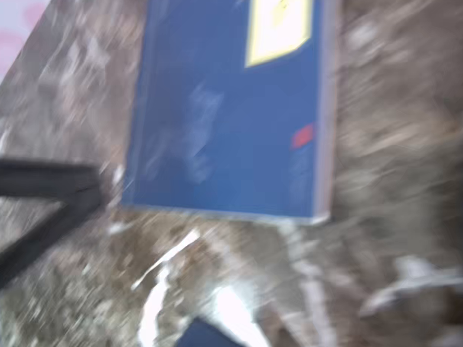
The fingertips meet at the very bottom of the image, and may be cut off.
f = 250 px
How far is the blue book at column 232, row 141 displaced vertically from the end effector's aim, in the end effector frame (centimetres)? 5.5 cm up
how far do I still have to push forward to be even with the blue book at column 232, row 141
I need it in centimetres. About 6.9 cm
side-to-side offset of the blue book at column 232, row 141 from fingertips
I need it in centimetres. 0.8 cm to the left
